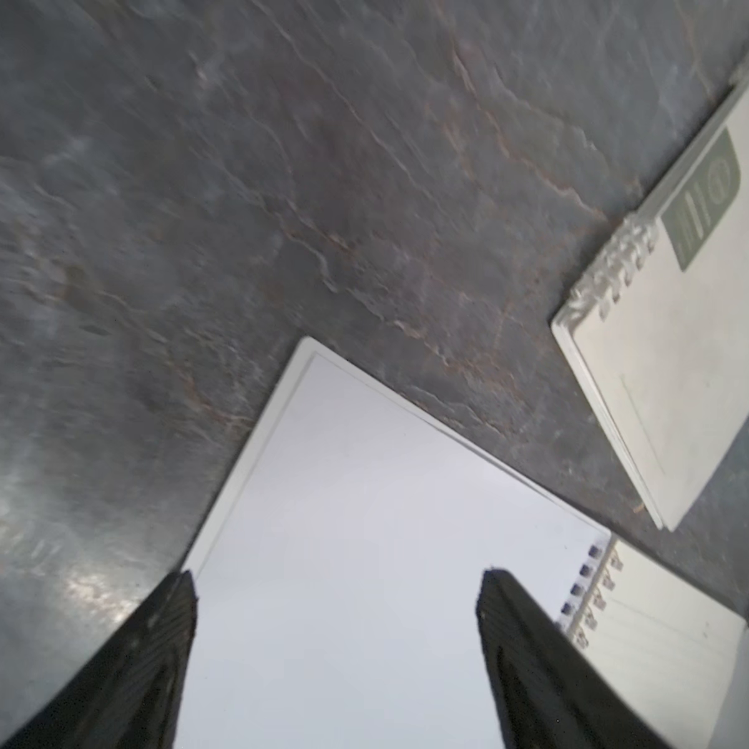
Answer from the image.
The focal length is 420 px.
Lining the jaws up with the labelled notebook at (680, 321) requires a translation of 17.1 cm to the right and 1.3 cm up.
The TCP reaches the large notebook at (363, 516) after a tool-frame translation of 1.2 cm to the right, 2.8 cm down and 5.1 cm forward.
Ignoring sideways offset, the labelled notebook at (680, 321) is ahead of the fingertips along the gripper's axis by 12.9 cm.
